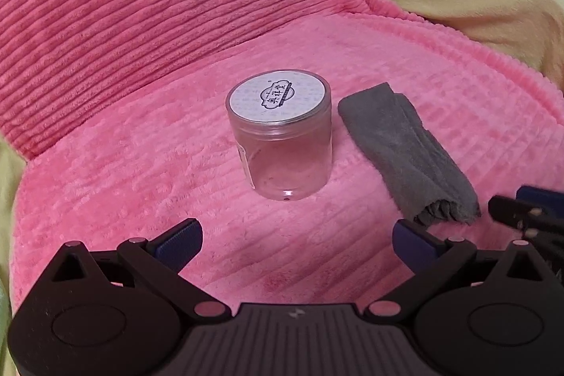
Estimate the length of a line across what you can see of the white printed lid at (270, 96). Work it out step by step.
Physical span ≈ 7.8 cm
Endpoints: (230, 96), (324, 96)
Span in pixels = 324 - 230 = 94 px
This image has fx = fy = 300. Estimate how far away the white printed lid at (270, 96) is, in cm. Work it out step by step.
Depth = focal length · physical span / span in pixels = 300 · 7.8 / 94 = 24.9 cm
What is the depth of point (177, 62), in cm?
46.4
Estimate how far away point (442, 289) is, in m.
0.067
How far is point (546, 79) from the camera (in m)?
0.378
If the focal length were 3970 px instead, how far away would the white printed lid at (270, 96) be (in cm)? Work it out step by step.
Depth = focal length · physical span / span in pixels = 3970 · 7.8 / 94 = 329.4 cm
